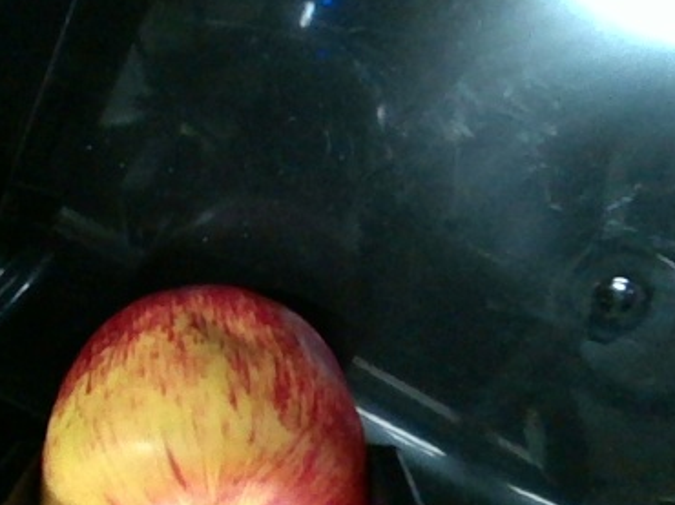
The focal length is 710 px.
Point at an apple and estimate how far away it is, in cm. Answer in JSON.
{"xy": [205, 453], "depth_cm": 12.7}
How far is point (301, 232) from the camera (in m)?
0.175
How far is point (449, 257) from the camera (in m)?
0.173
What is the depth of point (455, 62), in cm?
15.8
